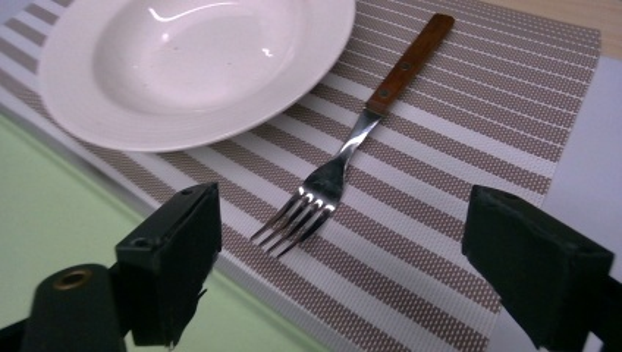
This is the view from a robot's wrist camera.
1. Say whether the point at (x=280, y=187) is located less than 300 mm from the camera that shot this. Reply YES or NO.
YES
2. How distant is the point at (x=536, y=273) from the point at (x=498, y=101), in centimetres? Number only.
15.7
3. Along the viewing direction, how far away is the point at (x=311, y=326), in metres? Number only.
0.150
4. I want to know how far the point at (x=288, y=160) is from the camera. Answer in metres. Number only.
0.194
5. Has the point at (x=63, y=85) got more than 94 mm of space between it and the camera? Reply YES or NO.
YES
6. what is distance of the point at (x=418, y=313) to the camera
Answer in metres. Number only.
0.148
